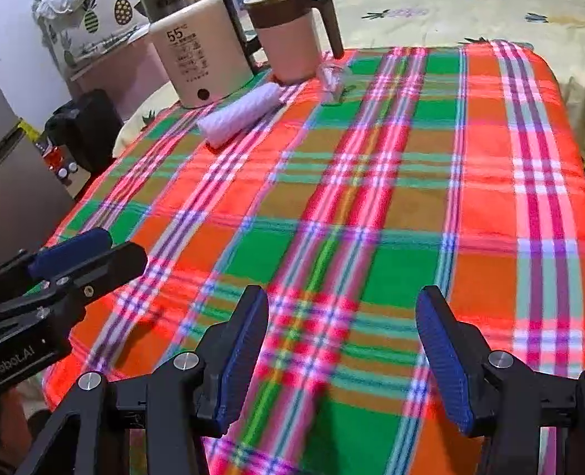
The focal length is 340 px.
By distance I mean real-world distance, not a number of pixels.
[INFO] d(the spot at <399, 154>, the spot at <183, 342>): 225 mm.
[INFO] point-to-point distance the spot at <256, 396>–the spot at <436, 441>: 101 mm.
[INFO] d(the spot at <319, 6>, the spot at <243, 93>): 174 mm.
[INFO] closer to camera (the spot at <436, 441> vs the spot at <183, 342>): The spot at <436, 441>.
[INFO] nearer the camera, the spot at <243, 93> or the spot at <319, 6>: The spot at <319, 6>.
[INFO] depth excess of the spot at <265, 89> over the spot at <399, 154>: 107 mm.
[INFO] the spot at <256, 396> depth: 182 mm.
